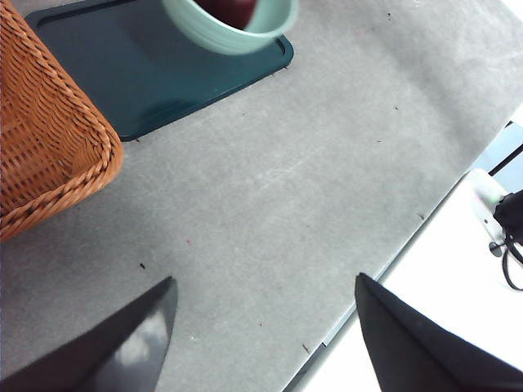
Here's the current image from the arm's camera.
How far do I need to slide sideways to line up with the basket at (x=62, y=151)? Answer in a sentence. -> Relative to the jaws, the side-to-side position of the basket at (x=62, y=151) is 16.8 centimetres left.
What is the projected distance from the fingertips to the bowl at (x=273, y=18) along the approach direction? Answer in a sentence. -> Only counting the approach direction, the bowl at (x=273, y=18) is forward of the fingertip plane by 30.9 centimetres.
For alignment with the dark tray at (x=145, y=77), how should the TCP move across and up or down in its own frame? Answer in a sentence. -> It's 12.6 centimetres left and 5.2 centimetres up in the gripper's frame.
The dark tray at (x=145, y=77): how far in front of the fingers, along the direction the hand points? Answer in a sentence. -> In the gripper's forward direction, the gap from the tips to the dark tray at (x=145, y=77) measures 29.6 centimetres.
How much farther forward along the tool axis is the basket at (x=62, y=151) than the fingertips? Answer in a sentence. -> To be level with the basket at (x=62, y=151), the gripper must still advance 19.3 centimetres.
